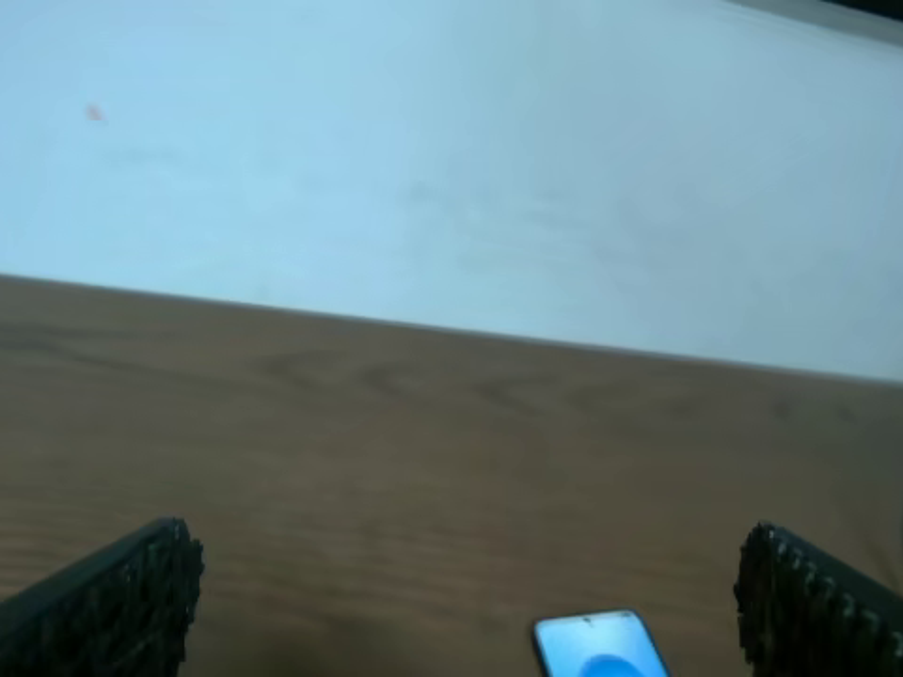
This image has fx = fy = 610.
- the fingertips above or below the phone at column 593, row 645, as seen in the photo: Above.
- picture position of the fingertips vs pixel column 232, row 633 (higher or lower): Higher.
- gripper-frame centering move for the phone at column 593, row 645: 7.2 cm to the right, 25.5 cm down.
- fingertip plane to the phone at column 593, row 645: 17.7 cm.
